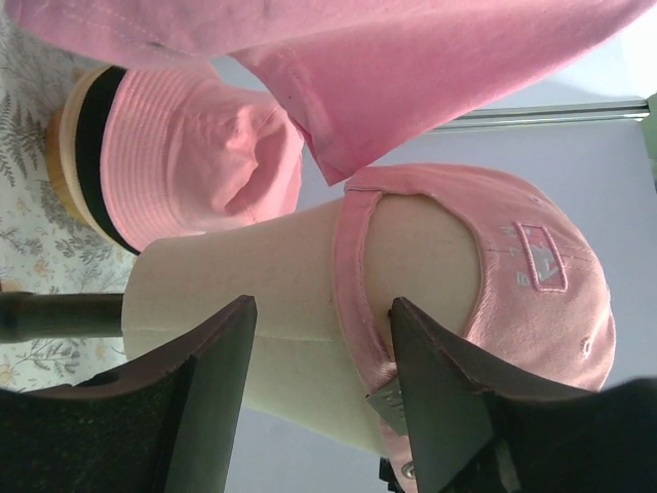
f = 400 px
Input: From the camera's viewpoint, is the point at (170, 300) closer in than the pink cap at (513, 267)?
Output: no
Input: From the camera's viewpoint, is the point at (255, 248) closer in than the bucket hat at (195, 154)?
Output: yes
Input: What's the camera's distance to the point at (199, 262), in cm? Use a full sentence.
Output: The point at (199, 262) lies at roughly 20.4 cm from the camera.
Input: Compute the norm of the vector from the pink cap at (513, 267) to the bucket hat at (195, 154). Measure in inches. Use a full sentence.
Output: The vector from the pink cap at (513, 267) to the bucket hat at (195, 154) has a length of 13.3 in.
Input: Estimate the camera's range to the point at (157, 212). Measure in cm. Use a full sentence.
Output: Seen from the camera, the point at (157, 212) lies at a depth of 43.1 cm.
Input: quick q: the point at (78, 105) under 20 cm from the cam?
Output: no
